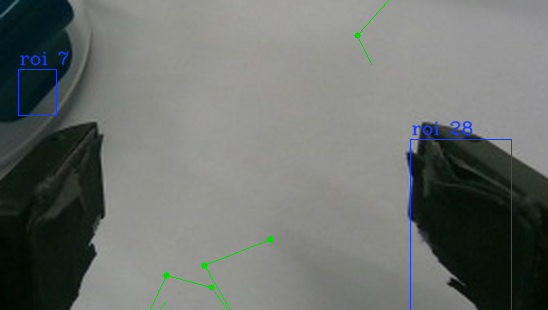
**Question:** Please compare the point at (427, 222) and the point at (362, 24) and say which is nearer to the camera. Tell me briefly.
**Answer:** The point at (427, 222), I think.

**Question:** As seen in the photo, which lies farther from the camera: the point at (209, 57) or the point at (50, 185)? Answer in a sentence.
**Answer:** The point at (209, 57) is deeper.

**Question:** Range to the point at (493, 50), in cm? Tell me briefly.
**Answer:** 18.4 cm or so.

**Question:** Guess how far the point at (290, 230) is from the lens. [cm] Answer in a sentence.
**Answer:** The depth is 15.7 cm.

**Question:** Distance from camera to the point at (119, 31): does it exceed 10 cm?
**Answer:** yes

